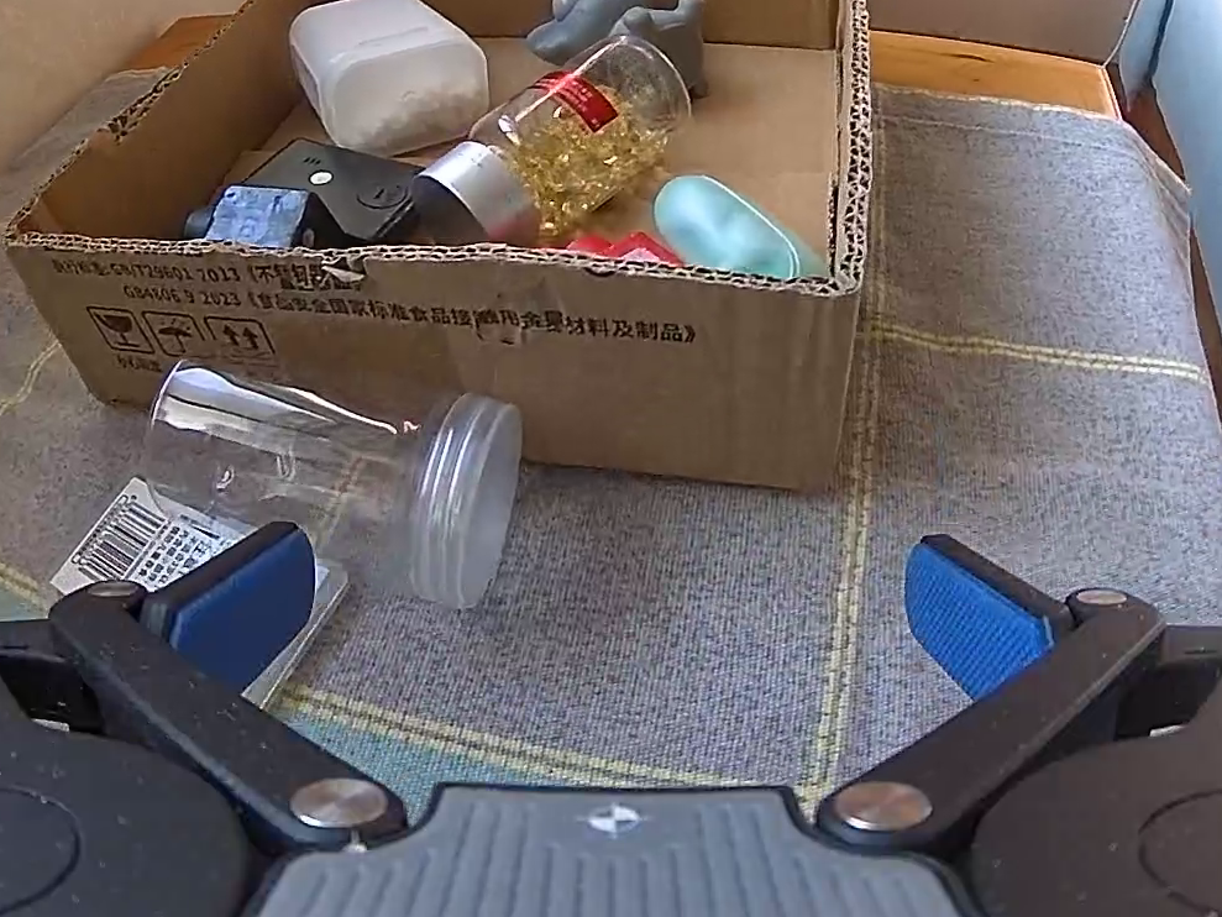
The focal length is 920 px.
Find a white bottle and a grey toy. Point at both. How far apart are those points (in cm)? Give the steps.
White bottle: pixel (393, 76), depth ≈ 33.1 cm
Grey toy: pixel (613, 3), depth ≈ 36.2 cm
Gap across the image ≈ 9.1 cm
Depth gap = 36.2 − 33.1 = 3.1 cm
Straight-line distance = √(gap across the image² + depth gap²) = √(9.1² + 3.1²) = 9.6 cm
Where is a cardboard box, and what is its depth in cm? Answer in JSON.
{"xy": [627, 365], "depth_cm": 21.8}
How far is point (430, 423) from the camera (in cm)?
21.5
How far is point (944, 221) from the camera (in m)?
0.330
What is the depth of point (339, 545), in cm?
22.0
